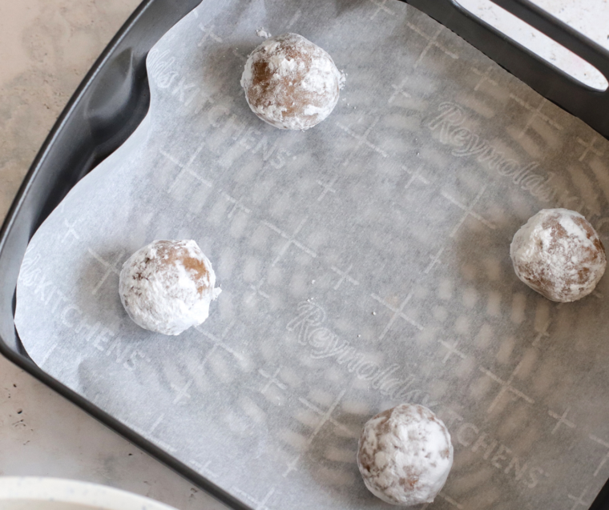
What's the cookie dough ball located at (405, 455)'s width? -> about 0.036 m
